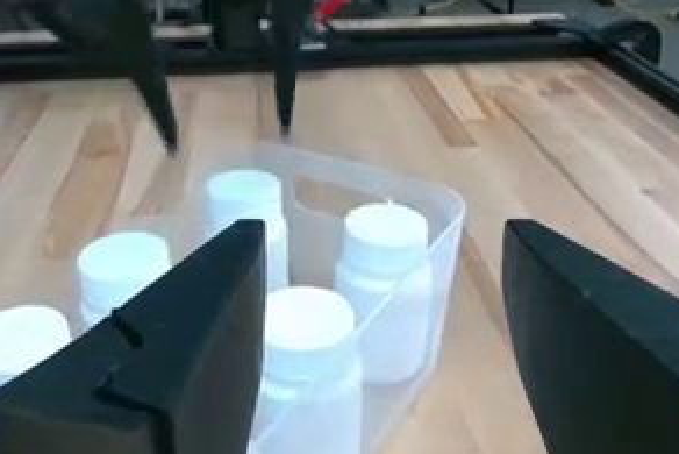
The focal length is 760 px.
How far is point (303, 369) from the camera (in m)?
0.25
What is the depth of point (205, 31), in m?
0.83
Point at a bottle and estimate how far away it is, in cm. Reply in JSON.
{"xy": [396, 322], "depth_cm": 28.5}
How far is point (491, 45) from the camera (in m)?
0.78
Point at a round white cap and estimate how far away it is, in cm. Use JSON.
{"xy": [387, 229], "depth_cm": 31.9}
